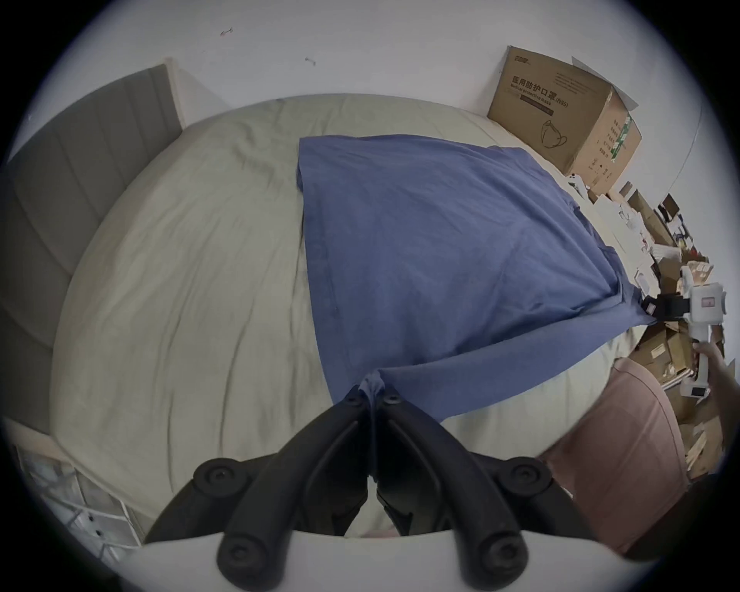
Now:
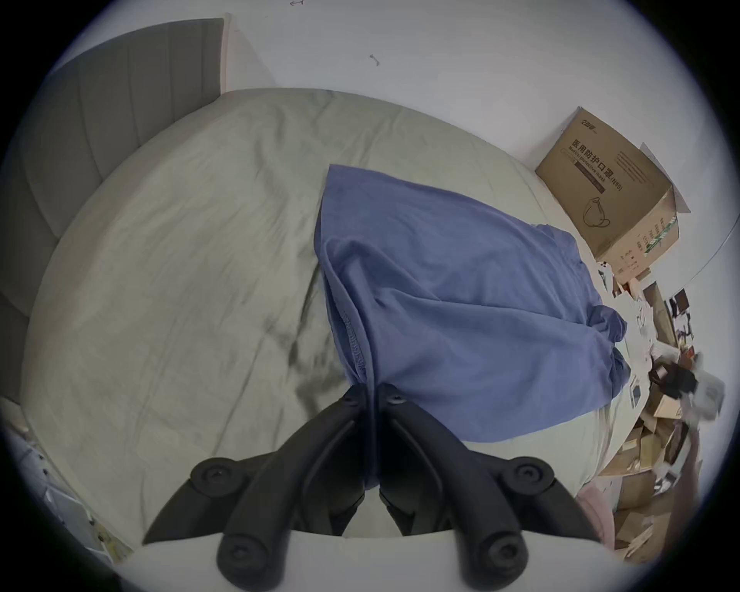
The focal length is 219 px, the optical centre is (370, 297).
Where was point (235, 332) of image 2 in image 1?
[253, 252]
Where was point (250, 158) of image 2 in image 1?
[233, 158]
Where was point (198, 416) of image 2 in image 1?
[228, 319]
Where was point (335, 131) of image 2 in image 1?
[295, 124]
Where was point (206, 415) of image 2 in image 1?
[235, 316]
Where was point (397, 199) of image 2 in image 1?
[357, 152]
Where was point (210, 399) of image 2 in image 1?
[238, 302]
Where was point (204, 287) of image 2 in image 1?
[222, 236]
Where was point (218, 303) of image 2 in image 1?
[236, 241]
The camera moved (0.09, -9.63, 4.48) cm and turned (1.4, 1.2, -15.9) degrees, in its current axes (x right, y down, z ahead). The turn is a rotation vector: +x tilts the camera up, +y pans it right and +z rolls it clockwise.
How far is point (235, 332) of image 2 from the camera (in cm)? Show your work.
Same point in image 1: (253, 252)
Lens distortion: too large to triangulate
Depth by eye ≈ 14.7 cm
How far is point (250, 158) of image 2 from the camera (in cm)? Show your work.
Same point in image 1: (233, 158)
Lens distortion: too large to triangulate
Depth by eye ≈ 25.1 cm
